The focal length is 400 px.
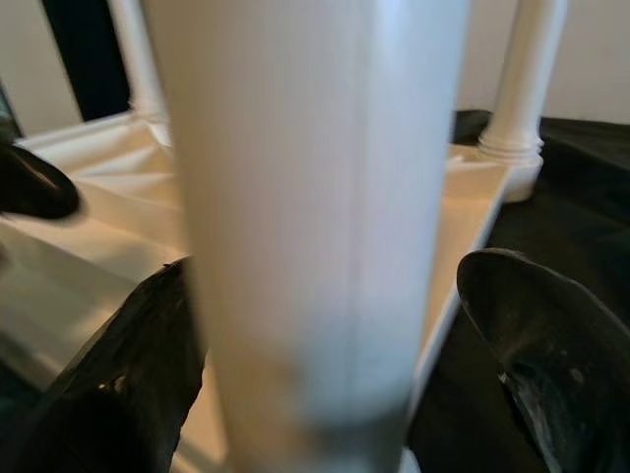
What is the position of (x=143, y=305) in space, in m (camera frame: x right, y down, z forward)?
(-0.031, 0.013, 0.070)

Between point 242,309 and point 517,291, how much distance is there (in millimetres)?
55

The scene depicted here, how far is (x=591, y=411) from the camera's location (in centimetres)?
6.0

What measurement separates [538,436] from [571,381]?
0.016 metres

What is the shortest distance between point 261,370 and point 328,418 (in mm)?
15

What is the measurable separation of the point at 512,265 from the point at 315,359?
4.6 cm

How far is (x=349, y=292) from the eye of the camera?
62 millimetres

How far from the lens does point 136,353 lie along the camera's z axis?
0.063 m

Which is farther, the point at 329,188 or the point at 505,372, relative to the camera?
the point at 505,372

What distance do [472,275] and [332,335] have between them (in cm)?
4.7

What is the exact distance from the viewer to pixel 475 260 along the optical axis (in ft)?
0.310

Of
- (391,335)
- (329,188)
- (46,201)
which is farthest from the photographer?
(46,201)

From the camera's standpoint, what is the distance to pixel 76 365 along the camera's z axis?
6.2 centimetres

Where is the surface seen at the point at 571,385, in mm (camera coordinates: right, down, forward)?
(41, 25, 63)

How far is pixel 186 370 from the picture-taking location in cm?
7.4

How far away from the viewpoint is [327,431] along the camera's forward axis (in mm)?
72

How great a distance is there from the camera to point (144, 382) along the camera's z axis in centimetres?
6.3

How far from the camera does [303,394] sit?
0.069 m

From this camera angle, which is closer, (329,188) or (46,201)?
(329,188)

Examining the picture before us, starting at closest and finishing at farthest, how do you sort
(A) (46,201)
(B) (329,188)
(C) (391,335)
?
(B) (329,188) → (C) (391,335) → (A) (46,201)

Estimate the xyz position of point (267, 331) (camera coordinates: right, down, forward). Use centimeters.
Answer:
(-0.7, 1.5, 6.1)

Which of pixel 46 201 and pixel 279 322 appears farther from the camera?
pixel 46 201
